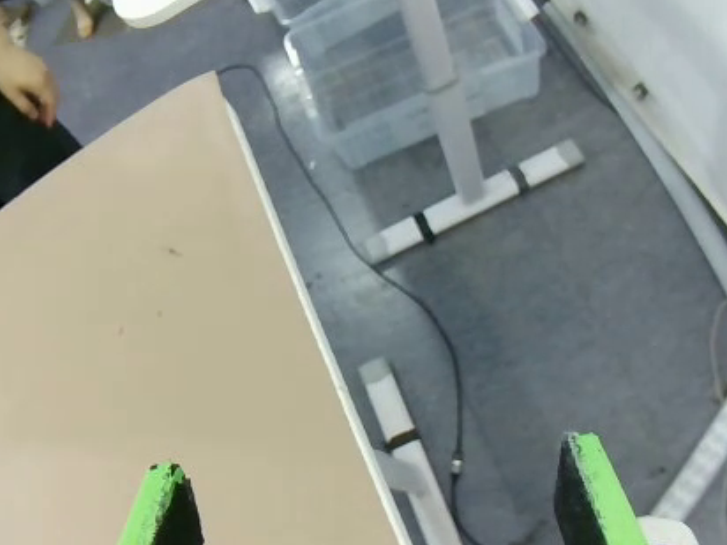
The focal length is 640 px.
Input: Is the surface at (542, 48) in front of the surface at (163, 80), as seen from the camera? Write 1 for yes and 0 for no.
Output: 1
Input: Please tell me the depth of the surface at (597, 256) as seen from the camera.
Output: 1.26m
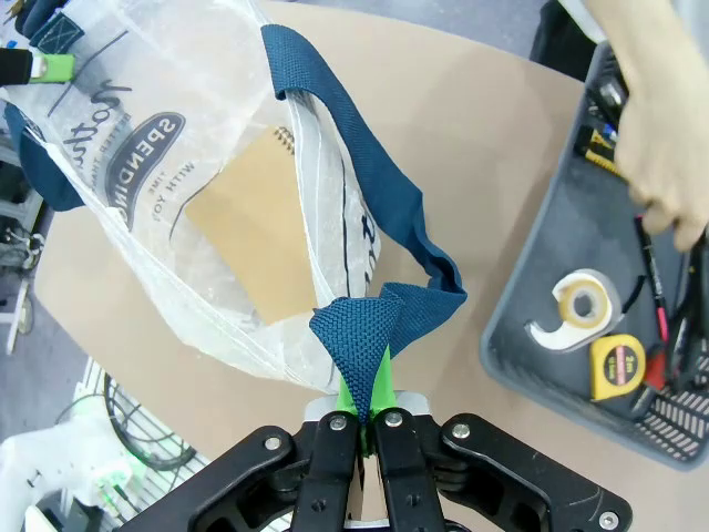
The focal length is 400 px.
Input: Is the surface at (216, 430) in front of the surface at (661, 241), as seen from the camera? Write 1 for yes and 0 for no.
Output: 0
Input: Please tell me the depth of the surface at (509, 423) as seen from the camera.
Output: 0.37m
